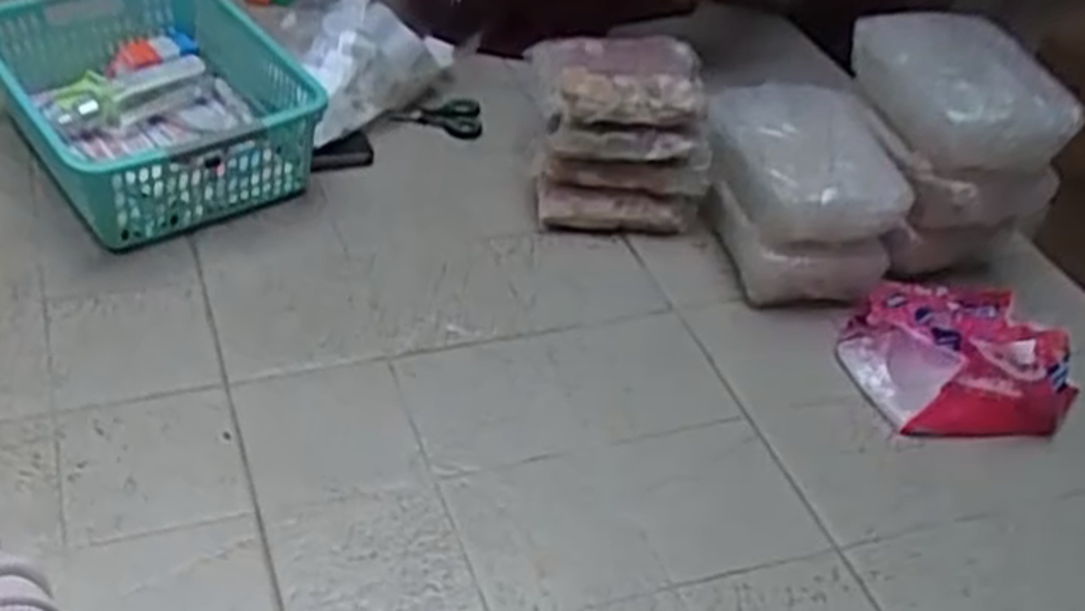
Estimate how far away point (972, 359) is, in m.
0.790
